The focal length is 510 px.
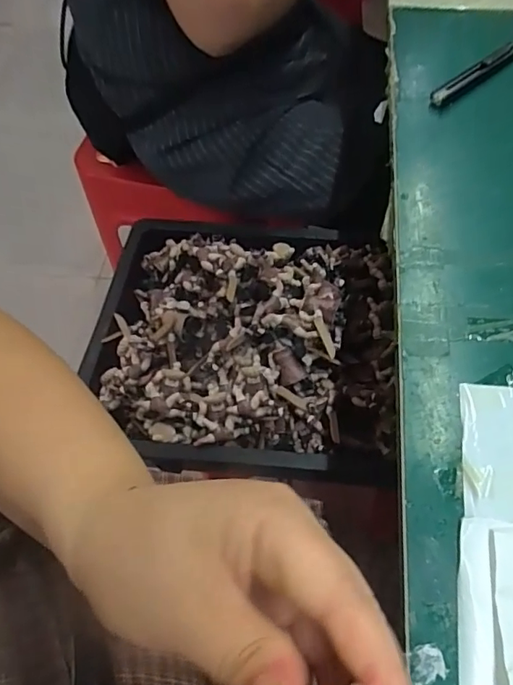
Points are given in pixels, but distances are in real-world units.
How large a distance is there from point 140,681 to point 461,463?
21.5cm

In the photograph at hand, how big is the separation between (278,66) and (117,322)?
1.285 feet

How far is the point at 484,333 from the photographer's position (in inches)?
12.11

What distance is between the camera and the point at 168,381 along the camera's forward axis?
0.522m

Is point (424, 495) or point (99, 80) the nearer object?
point (424, 495)

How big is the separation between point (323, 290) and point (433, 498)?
0.293 meters

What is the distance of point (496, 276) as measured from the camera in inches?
13.13

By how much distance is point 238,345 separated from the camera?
52.5 cm

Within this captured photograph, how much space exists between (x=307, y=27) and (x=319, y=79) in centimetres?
5.9

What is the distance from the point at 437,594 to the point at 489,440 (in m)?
0.090

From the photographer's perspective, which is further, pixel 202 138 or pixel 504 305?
pixel 202 138

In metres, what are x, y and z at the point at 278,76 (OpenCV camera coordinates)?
(0.035, -0.333, 0.705)

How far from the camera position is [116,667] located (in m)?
0.268

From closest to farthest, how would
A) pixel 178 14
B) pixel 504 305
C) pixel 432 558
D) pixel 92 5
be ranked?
pixel 432 558
pixel 504 305
pixel 178 14
pixel 92 5

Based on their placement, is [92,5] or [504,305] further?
[92,5]

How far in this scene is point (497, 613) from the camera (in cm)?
20.9

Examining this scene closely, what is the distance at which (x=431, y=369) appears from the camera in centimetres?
29.7

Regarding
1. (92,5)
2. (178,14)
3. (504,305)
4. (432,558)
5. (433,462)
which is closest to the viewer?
(432,558)

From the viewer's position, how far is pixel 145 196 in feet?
2.792

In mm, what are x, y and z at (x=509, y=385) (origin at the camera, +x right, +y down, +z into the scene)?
(152, 27, 284)

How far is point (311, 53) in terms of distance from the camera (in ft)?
2.393

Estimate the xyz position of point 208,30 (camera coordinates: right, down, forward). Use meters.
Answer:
(-0.041, -0.303, 0.561)

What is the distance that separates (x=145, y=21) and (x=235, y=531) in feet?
2.111
